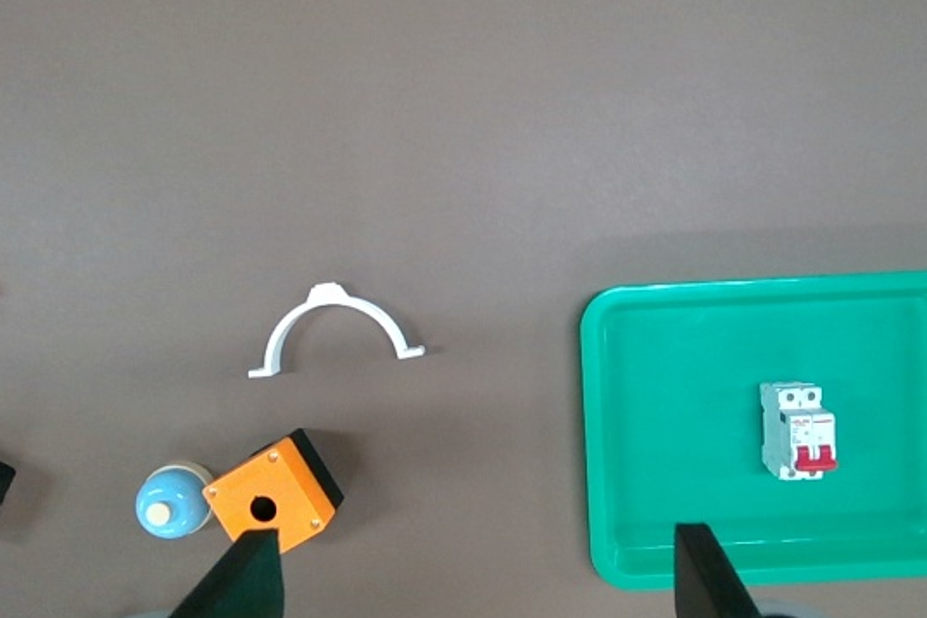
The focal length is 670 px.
**Would a 50 centimeters advance of the TCP along its approach vector fall short of the green tray seen at <613, 447>?
A) Yes
B) No**
B

**Give the lateral move that would center the gripper on the green tray seen at <613, 447>.
A) 10 centimeters to the right
B) 10 centimeters to the left**
A

**How far does the hand have to reach forward to get level with the circuit breaker seen at <796, 430>?
A) 63 centimeters
B) 35 centimeters**
B

**how far sideways is the circuit breaker seen at <796, 430> from the tool tip
A) 23 centimeters to the right
B) 23 centimeters to the left**
A

